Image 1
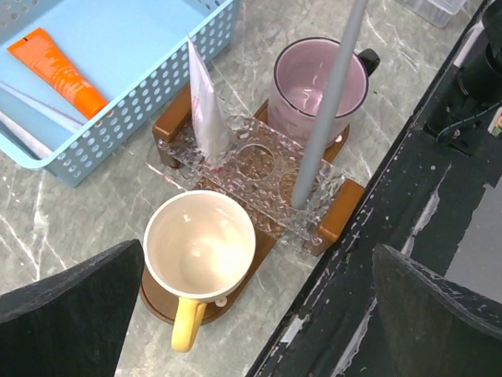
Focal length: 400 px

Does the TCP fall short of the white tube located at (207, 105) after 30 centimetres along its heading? no
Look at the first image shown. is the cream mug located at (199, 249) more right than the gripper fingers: no
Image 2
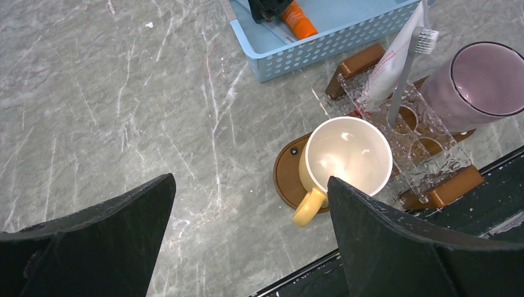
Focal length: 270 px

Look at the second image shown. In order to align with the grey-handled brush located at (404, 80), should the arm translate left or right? right
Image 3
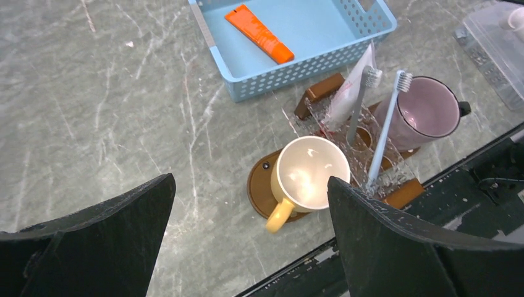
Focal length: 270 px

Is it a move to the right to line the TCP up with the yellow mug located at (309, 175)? yes
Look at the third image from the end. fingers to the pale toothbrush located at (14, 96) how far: ~43.0 centimetres
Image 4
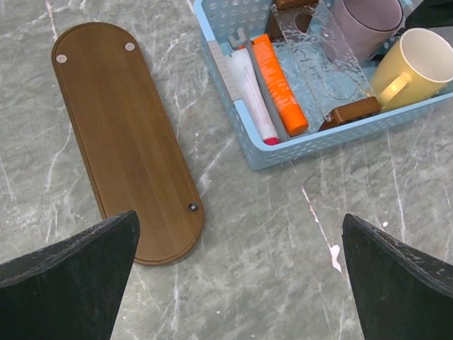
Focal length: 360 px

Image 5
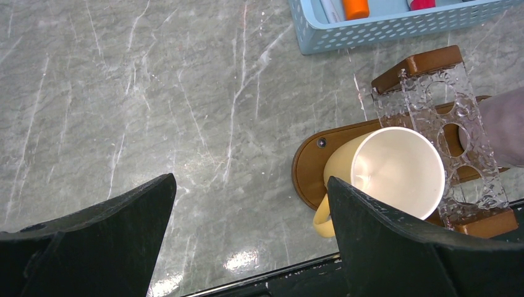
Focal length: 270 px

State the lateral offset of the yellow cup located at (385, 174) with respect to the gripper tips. right 13.9 centimetres
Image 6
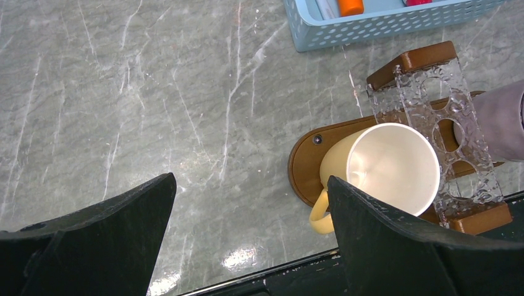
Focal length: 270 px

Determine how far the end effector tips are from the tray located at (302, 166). ~17.0 centimetres
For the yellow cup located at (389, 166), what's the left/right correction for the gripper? right 13.8 centimetres
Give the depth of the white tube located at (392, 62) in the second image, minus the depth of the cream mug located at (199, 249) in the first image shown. -12.8 centimetres
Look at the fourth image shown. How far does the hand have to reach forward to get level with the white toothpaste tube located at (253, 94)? ~28.7 centimetres
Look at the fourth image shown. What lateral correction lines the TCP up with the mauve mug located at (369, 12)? right 15.9 centimetres
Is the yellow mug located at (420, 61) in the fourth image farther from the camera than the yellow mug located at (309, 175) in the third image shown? yes
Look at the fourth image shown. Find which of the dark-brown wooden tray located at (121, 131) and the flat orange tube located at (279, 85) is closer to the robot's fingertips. the dark-brown wooden tray
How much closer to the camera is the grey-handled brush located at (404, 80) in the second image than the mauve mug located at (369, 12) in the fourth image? 22.9 centimetres
